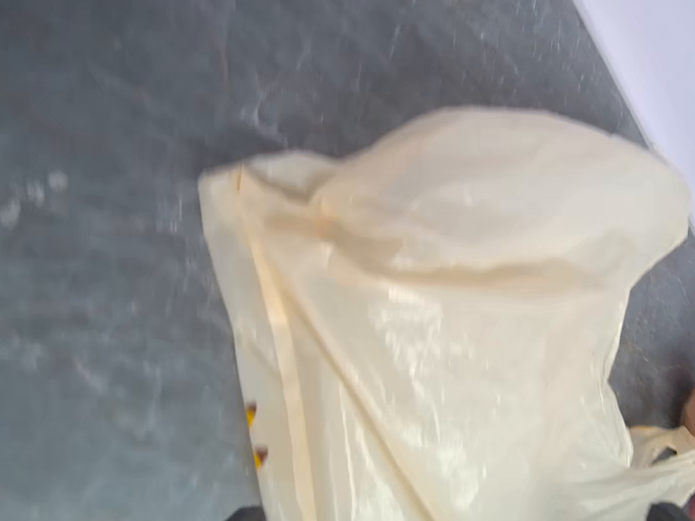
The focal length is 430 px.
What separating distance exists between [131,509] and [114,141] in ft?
0.560

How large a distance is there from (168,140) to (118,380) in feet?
0.382

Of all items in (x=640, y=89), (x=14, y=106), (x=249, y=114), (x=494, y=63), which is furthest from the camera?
(x=640, y=89)

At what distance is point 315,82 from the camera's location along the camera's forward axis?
29.1cm

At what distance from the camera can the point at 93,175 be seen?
24.2 cm

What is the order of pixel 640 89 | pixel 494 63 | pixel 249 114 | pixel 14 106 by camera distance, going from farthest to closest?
pixel 640 89 → pixel 494 63 → pixel 249 114 → pixel 14 106

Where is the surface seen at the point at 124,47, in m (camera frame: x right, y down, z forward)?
(-0.104, -0.097, 0.249)

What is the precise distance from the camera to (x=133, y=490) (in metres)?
0.241

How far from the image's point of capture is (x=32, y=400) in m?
0.228

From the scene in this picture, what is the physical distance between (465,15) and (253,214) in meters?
0.238

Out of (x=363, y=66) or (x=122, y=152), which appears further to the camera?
(x=363, y=66)

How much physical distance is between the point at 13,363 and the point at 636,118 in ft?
1.838

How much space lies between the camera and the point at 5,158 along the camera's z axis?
9.02 inches

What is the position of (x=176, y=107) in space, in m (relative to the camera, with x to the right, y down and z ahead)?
(-0.084, -0.074, 0.258)

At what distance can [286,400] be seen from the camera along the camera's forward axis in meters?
0.257

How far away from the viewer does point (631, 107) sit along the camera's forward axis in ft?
1.453

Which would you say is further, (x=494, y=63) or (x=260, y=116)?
(x=494, y=63)

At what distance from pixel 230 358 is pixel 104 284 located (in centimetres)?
6.8

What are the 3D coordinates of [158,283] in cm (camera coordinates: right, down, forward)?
(-9.2, 1.2, 25.0)

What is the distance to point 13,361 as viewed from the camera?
227mm

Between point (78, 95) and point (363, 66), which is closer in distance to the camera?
point (78, 95)

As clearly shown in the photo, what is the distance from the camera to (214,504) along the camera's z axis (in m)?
0.256

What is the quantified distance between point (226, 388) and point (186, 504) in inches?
2.33
